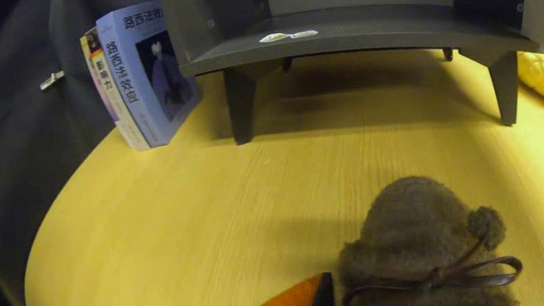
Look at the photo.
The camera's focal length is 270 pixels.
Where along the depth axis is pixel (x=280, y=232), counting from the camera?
0.212 metres.

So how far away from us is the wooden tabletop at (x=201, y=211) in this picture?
0.260 metres.

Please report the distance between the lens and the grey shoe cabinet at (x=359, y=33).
0.205 metres.

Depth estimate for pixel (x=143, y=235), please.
0.261 metres.

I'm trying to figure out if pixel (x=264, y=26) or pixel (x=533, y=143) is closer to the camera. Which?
Pixel (x=533, y=143).

